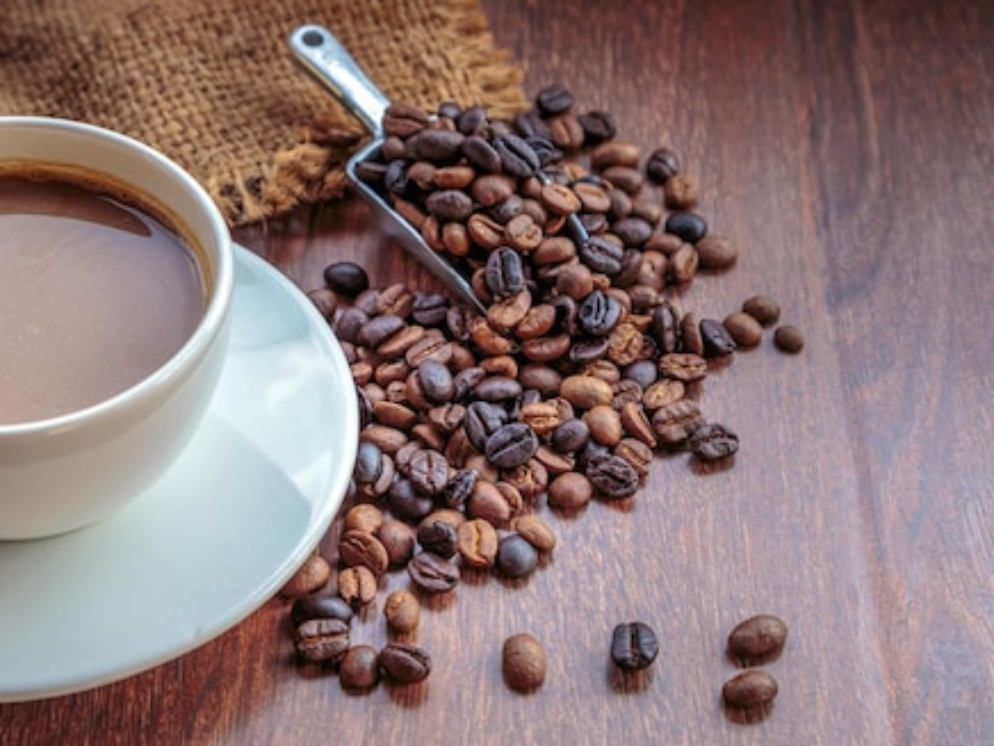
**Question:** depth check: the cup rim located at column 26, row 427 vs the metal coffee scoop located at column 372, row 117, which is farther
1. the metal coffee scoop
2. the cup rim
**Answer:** 1

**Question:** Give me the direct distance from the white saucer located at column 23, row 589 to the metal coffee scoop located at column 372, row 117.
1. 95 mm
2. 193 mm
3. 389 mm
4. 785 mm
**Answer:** 2

